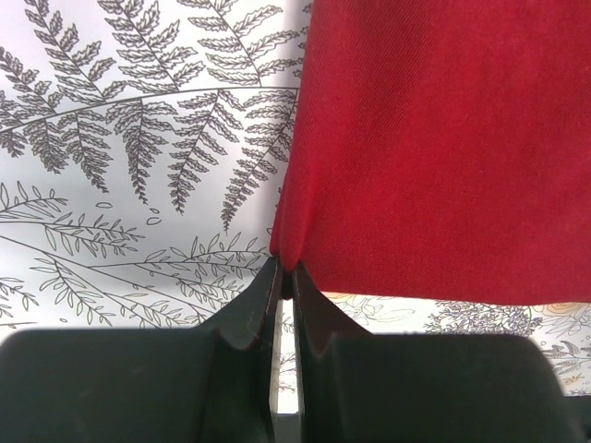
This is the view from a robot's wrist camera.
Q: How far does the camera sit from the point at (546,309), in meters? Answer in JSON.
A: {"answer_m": 0.207}
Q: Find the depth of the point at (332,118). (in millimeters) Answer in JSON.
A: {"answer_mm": 116}
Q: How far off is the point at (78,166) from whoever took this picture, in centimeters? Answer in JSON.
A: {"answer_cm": 11.4}
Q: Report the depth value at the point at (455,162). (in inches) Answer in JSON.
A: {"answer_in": 5.3}
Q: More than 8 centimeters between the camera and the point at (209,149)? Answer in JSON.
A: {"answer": true}
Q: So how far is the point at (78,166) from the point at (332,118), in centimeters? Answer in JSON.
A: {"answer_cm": 8.3}
